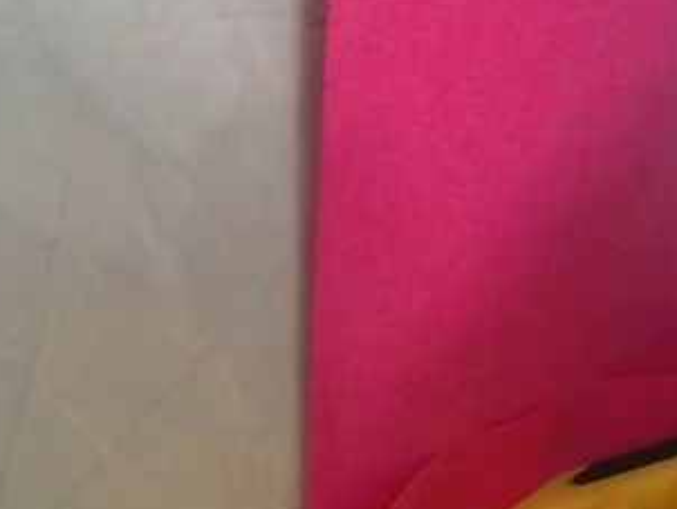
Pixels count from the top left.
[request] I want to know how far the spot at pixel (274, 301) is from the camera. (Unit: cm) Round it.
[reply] The spot at pixel (274, 301) sits 9 centimeters from the camera.
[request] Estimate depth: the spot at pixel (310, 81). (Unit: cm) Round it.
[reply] From the viewpoint of this photo, the spot at pixel (310, 81) is 8 centimeters away.
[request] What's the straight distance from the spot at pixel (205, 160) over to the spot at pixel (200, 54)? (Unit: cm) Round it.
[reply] The Euclidean distance from the spot at pixel (205, 160) to the spot at pixel (200, 54) measures 1 centimeter.
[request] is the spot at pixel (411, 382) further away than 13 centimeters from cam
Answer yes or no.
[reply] No
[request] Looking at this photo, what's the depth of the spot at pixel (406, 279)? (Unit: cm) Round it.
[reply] The spot at pixel (406, 279) is at a depth of 10 centimeters.
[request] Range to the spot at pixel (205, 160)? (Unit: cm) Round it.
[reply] Relative to the camera, the spot at pixel (205, 160) sits at a depth of 8 centimeters.
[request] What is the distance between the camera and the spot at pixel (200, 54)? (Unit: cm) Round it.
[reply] The distance between the lens and the spot at pixel (200, 54) is 7 centimeters.
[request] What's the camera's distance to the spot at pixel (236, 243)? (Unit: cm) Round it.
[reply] From the lens, the spot at pixel (236, 243) is about 8 centimeters away.
